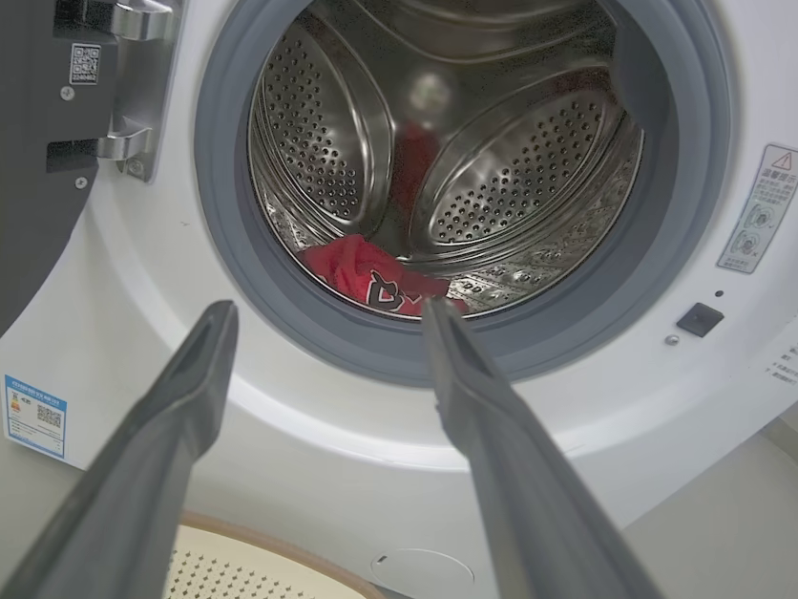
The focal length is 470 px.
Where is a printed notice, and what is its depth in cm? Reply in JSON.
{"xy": [782, 167], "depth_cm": 26.7}
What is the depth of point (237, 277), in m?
0.372
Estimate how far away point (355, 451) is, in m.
0.431
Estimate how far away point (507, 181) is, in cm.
69.9
